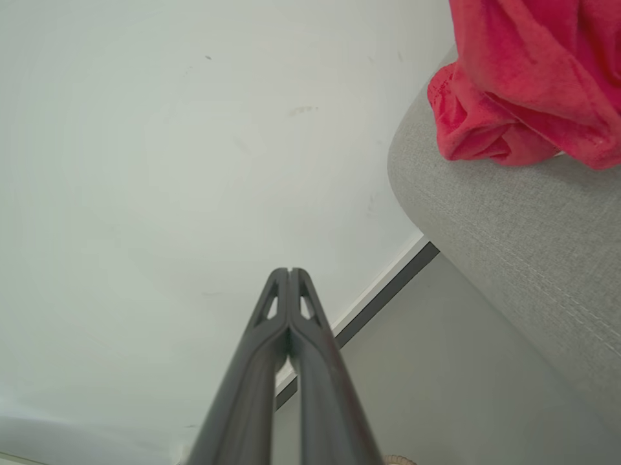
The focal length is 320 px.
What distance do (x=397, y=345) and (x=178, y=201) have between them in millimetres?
552

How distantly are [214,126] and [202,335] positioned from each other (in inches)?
19.16

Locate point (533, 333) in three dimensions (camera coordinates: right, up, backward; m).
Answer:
(0.161, -0.073, -0.228)

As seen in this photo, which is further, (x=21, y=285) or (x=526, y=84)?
(x=21, y=285)

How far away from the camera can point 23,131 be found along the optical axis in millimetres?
495

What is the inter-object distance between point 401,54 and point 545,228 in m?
0.442

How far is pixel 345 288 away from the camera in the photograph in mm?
740

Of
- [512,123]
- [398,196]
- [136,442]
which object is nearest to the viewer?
[512,123]

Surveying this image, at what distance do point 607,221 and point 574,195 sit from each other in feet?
0.087

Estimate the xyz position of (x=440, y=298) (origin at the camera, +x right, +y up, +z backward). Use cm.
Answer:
(27.1, -13.9, -66.7)

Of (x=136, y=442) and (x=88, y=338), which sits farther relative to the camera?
(x=136, y=442)

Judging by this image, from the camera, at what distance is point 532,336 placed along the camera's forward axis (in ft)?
0.766

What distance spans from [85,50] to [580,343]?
0.671m

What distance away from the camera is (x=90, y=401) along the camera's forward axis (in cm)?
78.6

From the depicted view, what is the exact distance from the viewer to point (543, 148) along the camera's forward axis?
206 millimetres

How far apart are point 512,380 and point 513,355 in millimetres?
38

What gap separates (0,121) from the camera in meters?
0.483

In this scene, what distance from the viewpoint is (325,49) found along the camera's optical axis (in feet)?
1.710

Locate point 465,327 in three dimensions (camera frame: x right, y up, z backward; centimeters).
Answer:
(28.5, -17.7, -58.4)

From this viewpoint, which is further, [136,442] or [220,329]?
[136,442]

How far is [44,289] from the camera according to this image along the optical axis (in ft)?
2.047

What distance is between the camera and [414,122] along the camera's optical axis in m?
0.404

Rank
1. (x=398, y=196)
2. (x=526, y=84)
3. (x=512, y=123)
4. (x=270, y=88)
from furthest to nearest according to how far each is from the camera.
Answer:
(x=270, y=88) → (x=398, y=196) → (x=512, y=123) → (x=526, y=84)
